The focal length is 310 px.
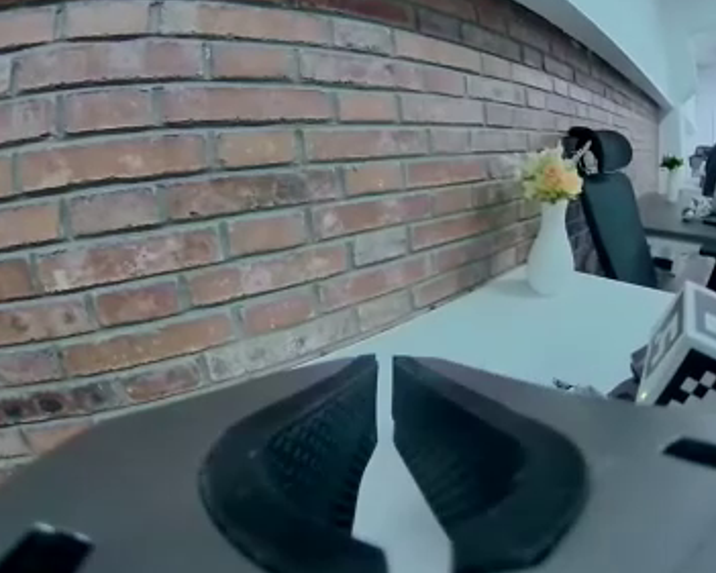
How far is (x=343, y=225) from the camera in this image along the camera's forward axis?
1.538ft

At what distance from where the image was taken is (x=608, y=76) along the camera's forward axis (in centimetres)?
89.7

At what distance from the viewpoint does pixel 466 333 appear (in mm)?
541

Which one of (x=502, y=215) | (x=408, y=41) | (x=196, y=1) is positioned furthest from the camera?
(x=502, y=215)

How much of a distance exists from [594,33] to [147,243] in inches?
47.24

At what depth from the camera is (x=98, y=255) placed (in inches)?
12.55

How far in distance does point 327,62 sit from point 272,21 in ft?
0.324

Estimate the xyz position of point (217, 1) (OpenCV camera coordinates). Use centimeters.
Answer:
(-19.4, -35.1, 26.9)

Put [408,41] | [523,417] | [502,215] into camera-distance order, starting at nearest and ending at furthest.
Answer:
1. [523,417]
2. [408,41]
3. [502,215]

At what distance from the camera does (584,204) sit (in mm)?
657

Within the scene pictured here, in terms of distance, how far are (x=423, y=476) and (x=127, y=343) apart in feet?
1.363

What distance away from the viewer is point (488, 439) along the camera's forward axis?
2.84 inches

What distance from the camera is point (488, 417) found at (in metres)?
0.073

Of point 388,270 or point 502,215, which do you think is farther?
point 502,215

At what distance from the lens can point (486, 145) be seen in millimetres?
583

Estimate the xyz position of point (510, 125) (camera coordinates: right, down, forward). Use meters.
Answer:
(0.367, -0.370, 0.608)

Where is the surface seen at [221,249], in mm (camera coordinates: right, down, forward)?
(-180, -43, 391)

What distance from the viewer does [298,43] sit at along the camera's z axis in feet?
1.118

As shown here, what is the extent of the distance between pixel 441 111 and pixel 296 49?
29.3cm

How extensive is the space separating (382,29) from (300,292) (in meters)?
0.449

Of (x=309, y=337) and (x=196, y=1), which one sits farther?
(x=309, y=337)

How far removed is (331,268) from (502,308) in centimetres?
35.9

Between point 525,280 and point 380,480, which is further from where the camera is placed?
point 525,280
